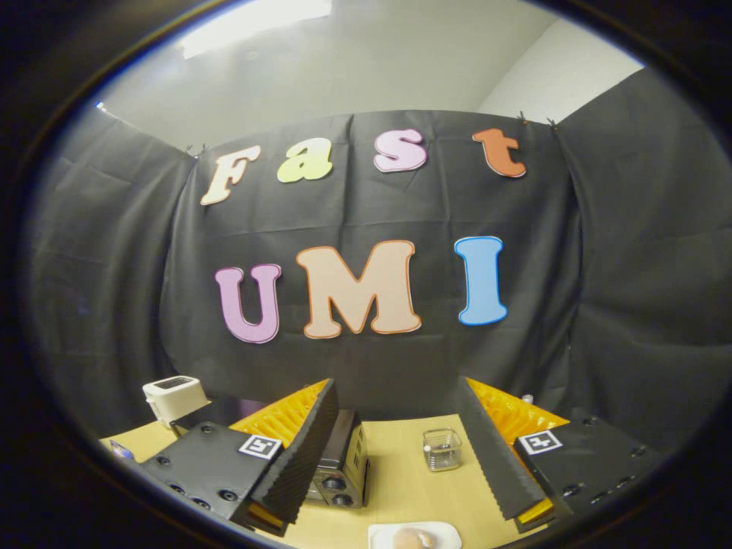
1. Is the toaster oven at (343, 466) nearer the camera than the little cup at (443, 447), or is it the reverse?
The toaster oven is in front.
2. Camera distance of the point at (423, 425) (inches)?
That's 24.1 inches.
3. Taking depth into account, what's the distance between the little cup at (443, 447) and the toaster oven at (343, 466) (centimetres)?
~25.3 centimetres
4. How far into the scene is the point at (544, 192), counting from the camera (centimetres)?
Estimated at 70.3 centimetres.
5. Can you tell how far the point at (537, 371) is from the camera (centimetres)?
Maybe 63.7 centimetres.
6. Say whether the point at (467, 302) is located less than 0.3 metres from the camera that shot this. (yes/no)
No.
